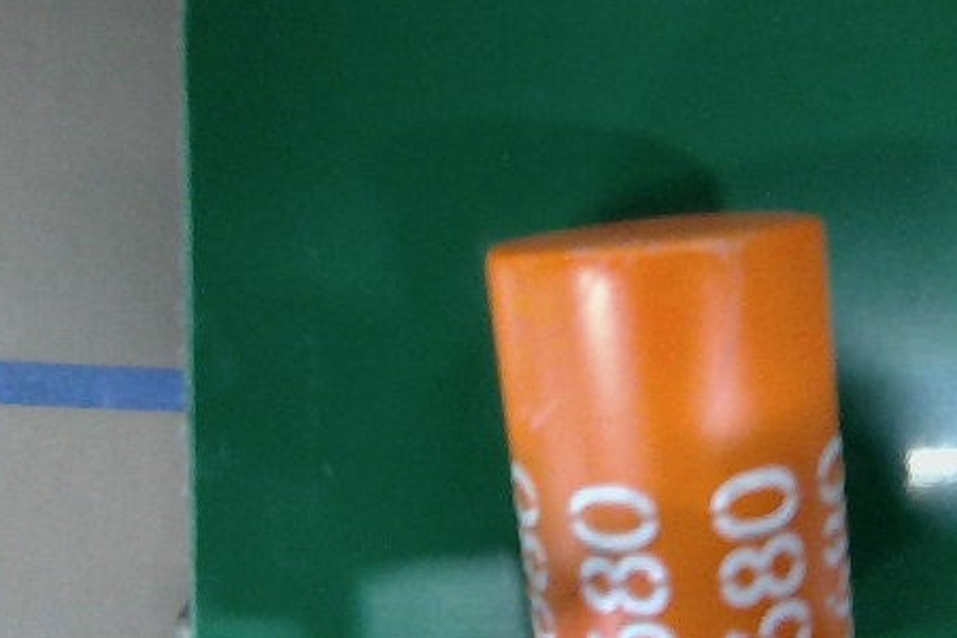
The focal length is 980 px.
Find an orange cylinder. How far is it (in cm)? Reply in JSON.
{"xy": [664, 343], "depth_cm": 11.8}
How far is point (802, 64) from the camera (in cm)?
15.0
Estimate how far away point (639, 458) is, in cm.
12.1
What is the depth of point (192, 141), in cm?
14.5
